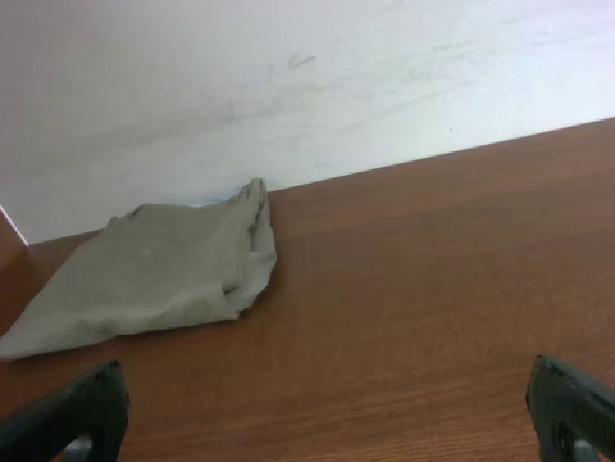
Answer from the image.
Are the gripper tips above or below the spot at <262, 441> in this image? above
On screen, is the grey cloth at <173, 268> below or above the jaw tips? above
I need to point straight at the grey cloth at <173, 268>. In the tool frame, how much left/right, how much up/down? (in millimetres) left: 177 millimetres, down: 171 millimetres
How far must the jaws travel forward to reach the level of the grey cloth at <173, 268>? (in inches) ~13.0 inches
